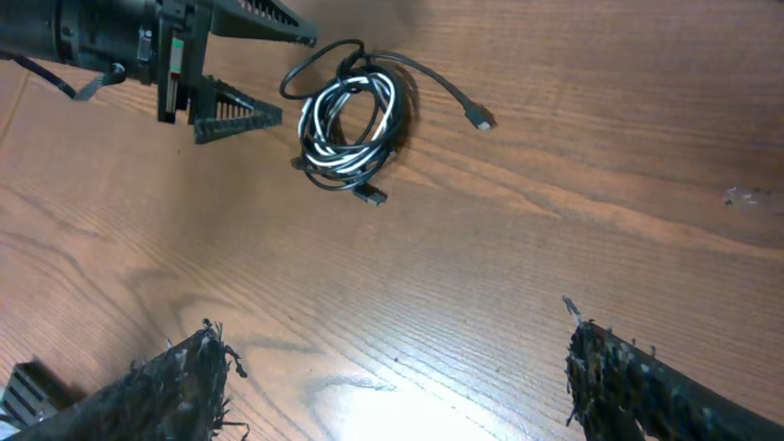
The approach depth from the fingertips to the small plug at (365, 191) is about 293 millimeters.
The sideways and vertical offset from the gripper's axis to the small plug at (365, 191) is 24 millimeters to the left and 66 millimeters down.
